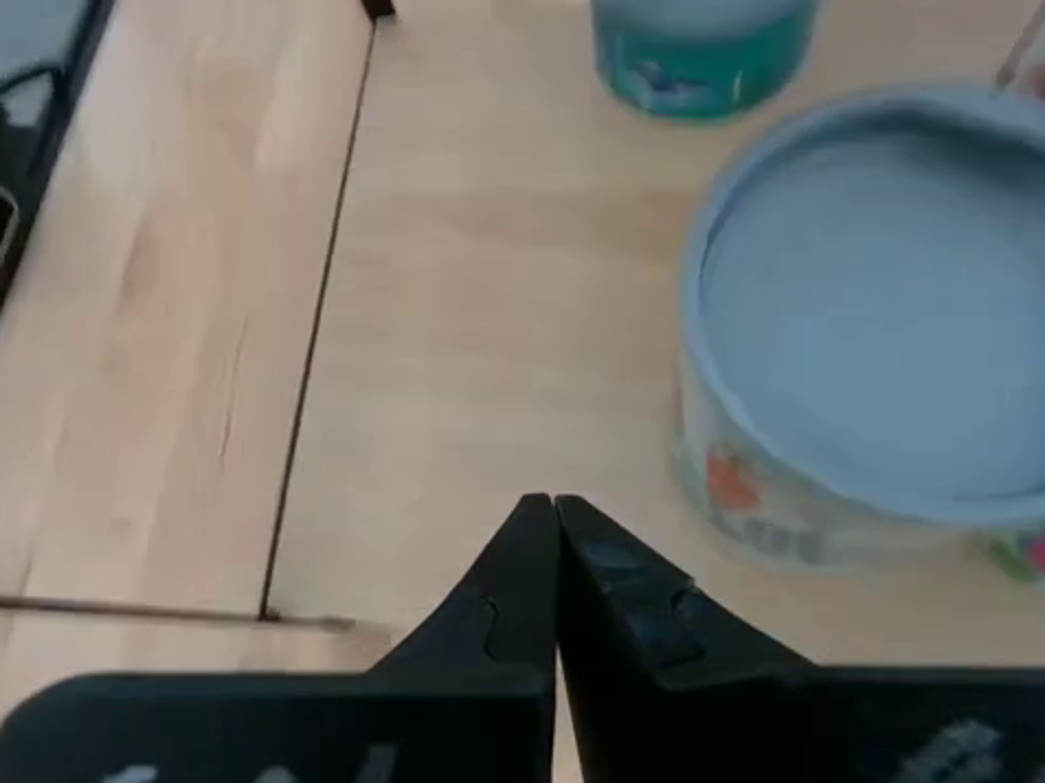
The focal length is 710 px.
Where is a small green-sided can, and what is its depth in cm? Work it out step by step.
Position in the image: (699, 55)
Opposite edges: (598, 60), (802, 60)
Span in pixels = 802 - 598 = 204 px
Real span ≈ 5.8 cm
Depth = focal length · real span / span in pixels = 710 · 5.8 / 204 = 20.2 cm
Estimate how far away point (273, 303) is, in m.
0.26
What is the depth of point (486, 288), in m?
0.21
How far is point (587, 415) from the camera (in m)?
0.19
